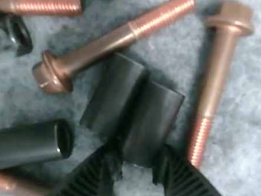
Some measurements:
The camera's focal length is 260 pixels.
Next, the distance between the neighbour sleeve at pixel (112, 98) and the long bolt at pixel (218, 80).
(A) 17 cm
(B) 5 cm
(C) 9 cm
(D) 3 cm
B
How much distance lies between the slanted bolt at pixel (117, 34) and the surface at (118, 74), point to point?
2 cm
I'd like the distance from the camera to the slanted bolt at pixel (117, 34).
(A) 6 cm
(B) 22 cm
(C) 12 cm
C
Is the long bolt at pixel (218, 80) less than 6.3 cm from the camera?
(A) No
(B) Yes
A
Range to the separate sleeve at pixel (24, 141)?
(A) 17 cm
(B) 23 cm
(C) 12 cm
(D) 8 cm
C
